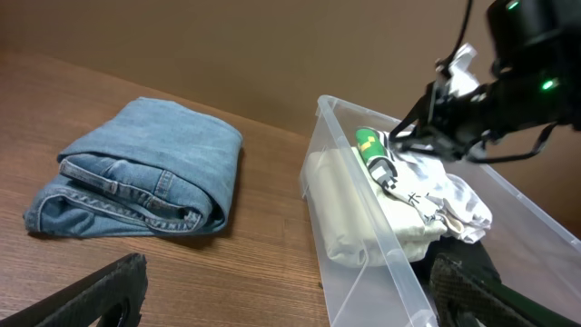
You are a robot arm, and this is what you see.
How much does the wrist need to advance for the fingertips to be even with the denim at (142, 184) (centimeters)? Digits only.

17.3

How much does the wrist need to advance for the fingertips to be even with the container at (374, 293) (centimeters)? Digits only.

8.2

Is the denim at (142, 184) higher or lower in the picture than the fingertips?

higher

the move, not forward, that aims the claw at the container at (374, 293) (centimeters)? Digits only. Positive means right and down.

(6.1, 10.9)

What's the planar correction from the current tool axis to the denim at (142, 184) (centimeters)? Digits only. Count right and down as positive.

(-14.4, 6.9)

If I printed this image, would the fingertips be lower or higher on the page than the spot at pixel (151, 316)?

higher

